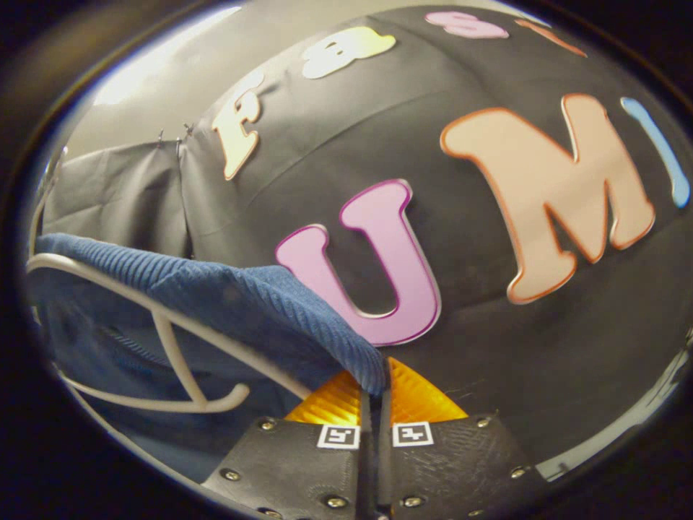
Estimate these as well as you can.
<question>What's the distance from my viewpoint to pixel 476,278?
[a] 0.280 m
[b] 0.090 m
[c] 0.192 m
[d] 0.132 m</question>
<answer>a</answer>
<question>in the picture how much farther away pixel 221,224 is than pixel 547,395
[a] 0.561 m
[b] 0.332 m</question>
<answer>b</answer>
<question>Which of pixel 309,268 and pixel 529,172 is the camera farther from?
[a] pixel 529,172
[b] pixel 309,268</question>
<answer>b</answer>
<question>How much distance separates the camera from pixel 324,115?
[a] 0.094 m
[b] 0.351 m
[c] 0.182 m</question>
<answer>b</answer>
<question>I'd like the distance from the camera to pixel 421,383.
[a] 0.352 m
[b] 0.098 m
[c] 0.052 m
[d] 0.186 m</question>
<answer>b</answer>
<question>how far pixel 309,268 from pixel 221,224
[a] 0.333 m
[b] 0.229 m</question>
<answer>a</answer>
<question>How far is it from pixel 476,278 over to pixel 547,395?
[a] 0.317 m
[b] 0.544 m</question>
<answer>a</answer>
